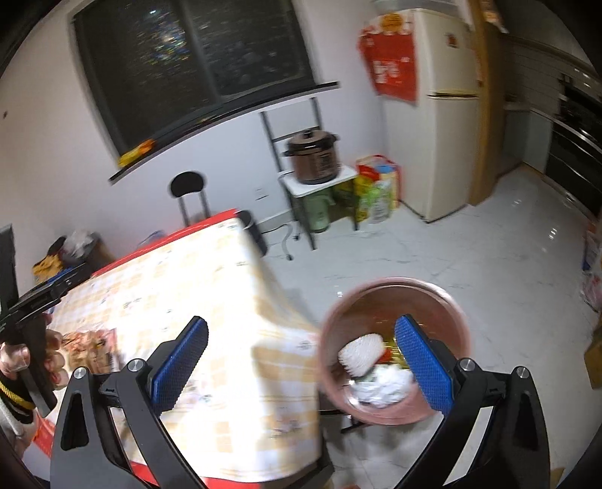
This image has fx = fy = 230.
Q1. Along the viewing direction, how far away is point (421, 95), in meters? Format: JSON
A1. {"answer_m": 0.890}

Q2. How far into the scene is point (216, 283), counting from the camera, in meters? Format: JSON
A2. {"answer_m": 0.432}

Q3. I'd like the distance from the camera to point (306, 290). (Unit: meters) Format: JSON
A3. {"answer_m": 1.294}

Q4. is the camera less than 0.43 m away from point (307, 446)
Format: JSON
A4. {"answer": true}

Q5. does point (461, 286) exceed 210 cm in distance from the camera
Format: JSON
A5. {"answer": false}

